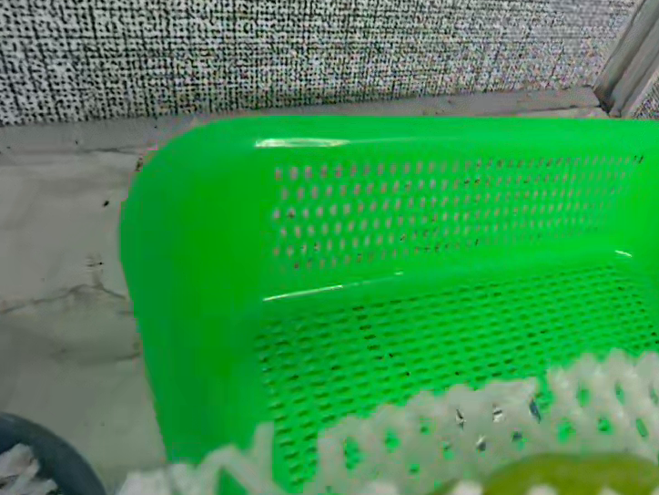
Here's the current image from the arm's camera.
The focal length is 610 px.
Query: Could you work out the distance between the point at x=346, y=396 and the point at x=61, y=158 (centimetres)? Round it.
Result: 20 centimetres
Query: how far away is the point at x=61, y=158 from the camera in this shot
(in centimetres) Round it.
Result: 42 centimetres
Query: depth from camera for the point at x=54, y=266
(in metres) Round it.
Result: 0.37 metres
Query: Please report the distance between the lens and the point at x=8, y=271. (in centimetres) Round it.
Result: 36 centimetres
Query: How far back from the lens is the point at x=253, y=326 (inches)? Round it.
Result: 14 inches
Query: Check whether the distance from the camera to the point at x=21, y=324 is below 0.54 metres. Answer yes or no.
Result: Yes
